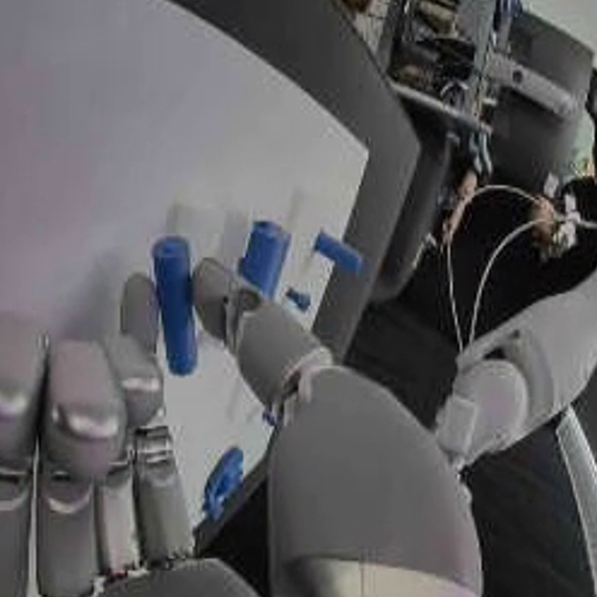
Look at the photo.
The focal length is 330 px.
1. quick q: the cylinder seen at [174, 306] under 0.09 metres from the cam?
no
2. What is the distance between the camera and the surface at [198, 436]?
It's about 0.245 metres away.
3. which one is more distant the surface at [15, 220] or the surface at [290, 287]
That's the surface at [290, 287].
4. How far is the surface at [232, 463] beyond the surface at [58, 138] as seen from the camera?
By about 0.243 metres.
